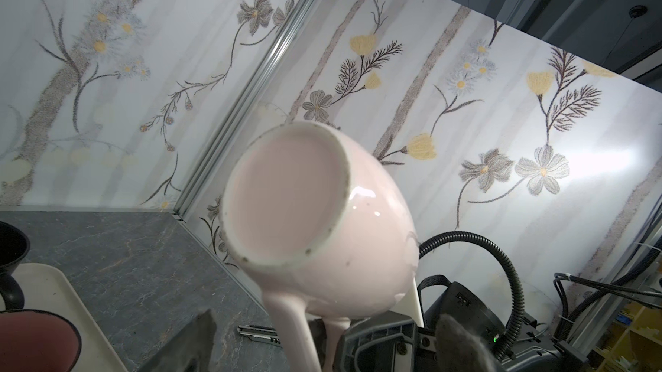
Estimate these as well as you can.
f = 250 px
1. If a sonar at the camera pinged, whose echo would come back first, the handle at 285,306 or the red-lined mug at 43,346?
the handle
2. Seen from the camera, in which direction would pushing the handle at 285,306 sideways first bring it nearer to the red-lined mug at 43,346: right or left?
left
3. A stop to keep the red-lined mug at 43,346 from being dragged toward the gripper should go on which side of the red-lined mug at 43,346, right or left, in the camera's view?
right
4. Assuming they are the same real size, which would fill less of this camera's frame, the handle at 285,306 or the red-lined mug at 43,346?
the red-lined mug
